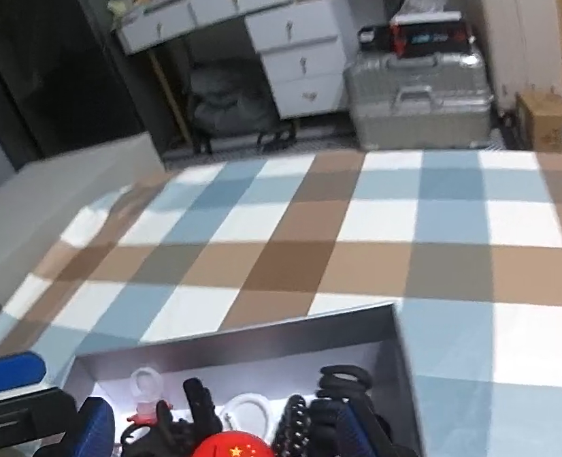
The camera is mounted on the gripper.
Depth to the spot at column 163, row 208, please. About 497 mm
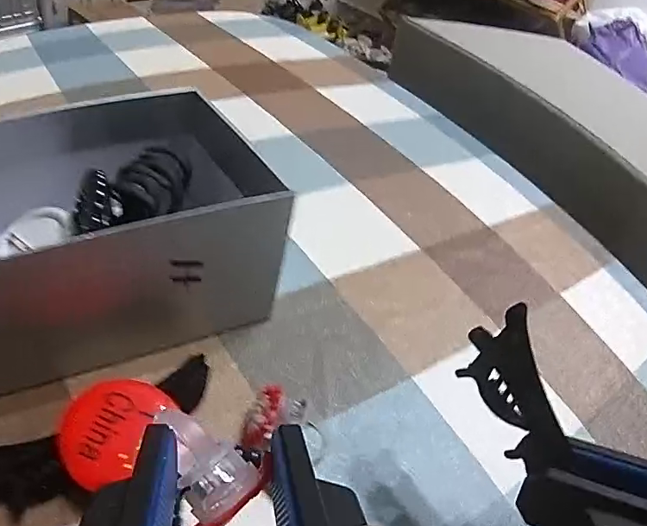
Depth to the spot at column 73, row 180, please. About 231 mm
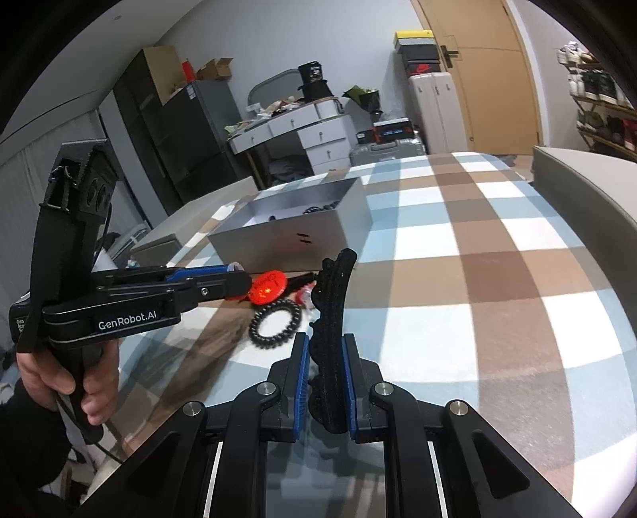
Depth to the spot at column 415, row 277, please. About 203 mm
